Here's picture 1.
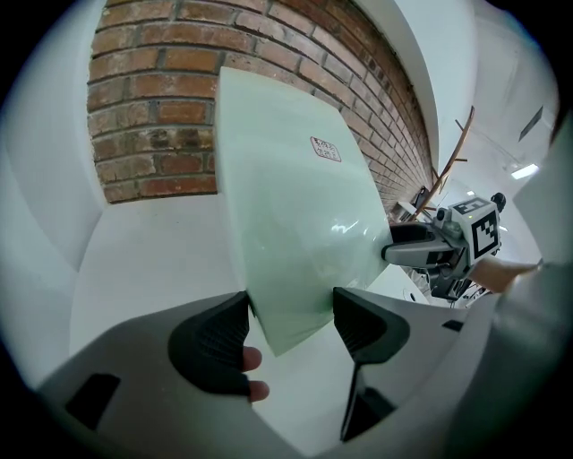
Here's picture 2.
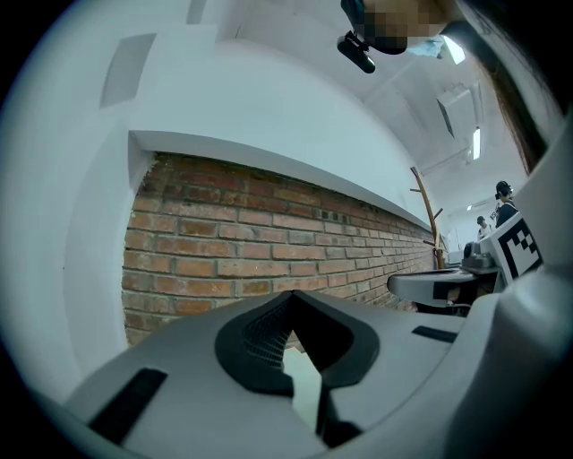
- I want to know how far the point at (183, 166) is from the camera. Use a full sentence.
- The point at (183, 166) sits 14.9 inches from the camera.
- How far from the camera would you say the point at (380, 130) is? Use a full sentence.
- The camera depth at the point at (380, 130) is 37.8 inches.
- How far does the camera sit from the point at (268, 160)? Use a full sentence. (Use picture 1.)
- The point at (268, 160) has a depth from the camera of 3.6 inches.
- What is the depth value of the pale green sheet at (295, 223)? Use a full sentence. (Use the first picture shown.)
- The z-distance from the camera to the pale green sheet at (295, 223) is 3.7 inches.
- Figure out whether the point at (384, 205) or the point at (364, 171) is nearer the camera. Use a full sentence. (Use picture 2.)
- The point at (364, 171) and the point at (384, 205) differ in depth, and the closer of them is the point at (364, 171).
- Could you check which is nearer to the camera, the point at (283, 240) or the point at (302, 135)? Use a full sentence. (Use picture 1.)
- Checking the point at (283, 240) against the point at (302, 135), the one with less depth is the point at (283, 240).
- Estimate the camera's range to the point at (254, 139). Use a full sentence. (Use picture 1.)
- The z-distance from the camera to the point at (254, 139) is 3.5 inches.
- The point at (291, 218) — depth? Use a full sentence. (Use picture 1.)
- The distance between the lens and the point at (291, 218) is 3.6 inches.
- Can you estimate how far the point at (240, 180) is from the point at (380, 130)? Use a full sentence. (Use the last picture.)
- Measured in 3D, the distance from the point at (380, 130) to the point at (240, 180) is 53.8 inches.
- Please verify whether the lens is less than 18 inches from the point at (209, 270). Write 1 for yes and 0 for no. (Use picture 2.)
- 1
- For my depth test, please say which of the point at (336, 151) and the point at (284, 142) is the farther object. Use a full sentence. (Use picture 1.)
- Comparing how far the point at (336, 151) and the point at (284, 142) are from the camera, the farther is the point at (336, 151).
